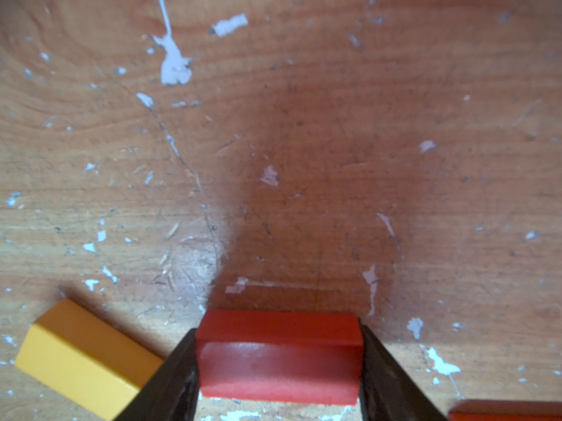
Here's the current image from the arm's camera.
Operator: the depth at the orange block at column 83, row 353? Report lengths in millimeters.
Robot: ~96 millimeters
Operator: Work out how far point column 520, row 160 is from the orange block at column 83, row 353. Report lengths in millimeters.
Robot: ~170 millimeters
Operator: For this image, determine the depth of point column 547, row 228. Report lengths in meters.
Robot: ~0.079 meters
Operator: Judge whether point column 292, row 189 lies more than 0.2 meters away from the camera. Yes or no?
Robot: no
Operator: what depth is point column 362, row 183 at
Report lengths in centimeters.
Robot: ~8.0 centimeters
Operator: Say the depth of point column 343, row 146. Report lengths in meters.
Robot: ~0.077 meters
